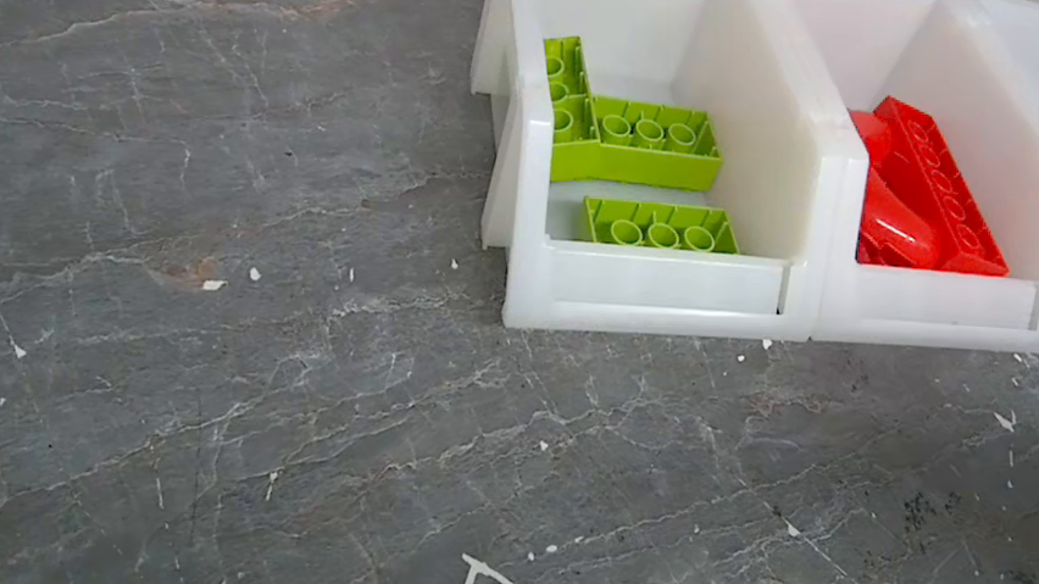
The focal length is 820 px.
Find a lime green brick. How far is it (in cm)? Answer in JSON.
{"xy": [674, 227], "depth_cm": 32.3}
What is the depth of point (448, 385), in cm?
28.8
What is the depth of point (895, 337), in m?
0.324
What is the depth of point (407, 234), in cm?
32.5
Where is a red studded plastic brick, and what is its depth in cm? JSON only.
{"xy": [926, 227], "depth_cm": 35.2}
